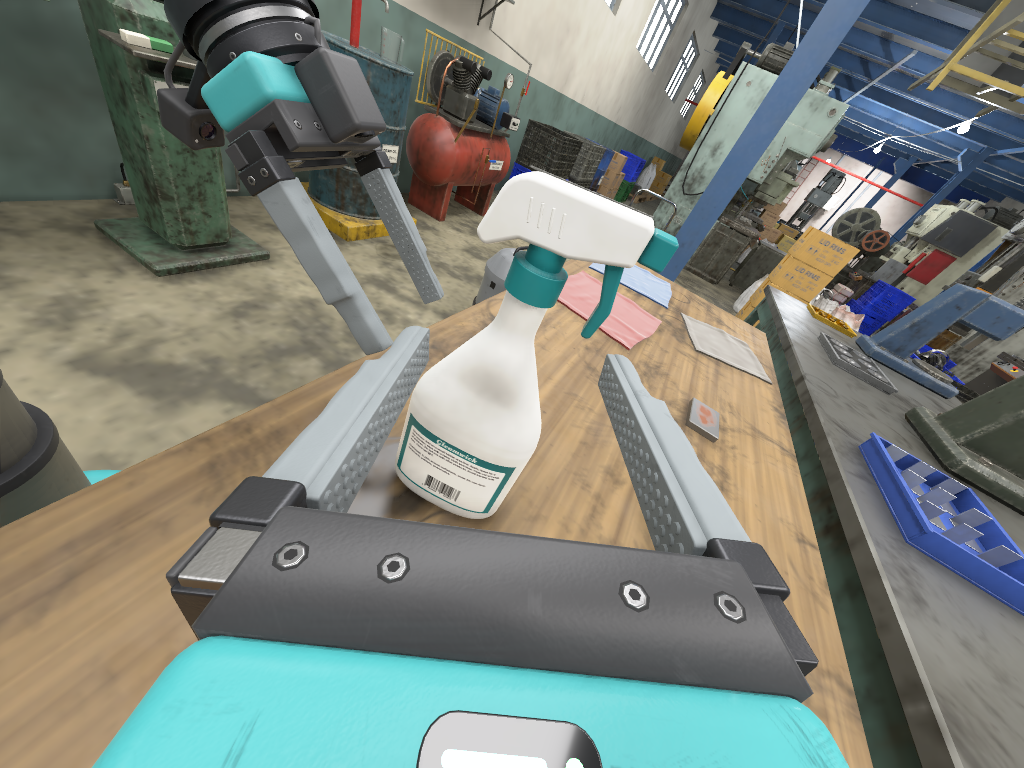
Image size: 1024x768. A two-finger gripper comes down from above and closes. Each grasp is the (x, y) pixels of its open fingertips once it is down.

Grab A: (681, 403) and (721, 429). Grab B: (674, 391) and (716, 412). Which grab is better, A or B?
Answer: A

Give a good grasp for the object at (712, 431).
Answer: [[679, 406], [721, 437]]

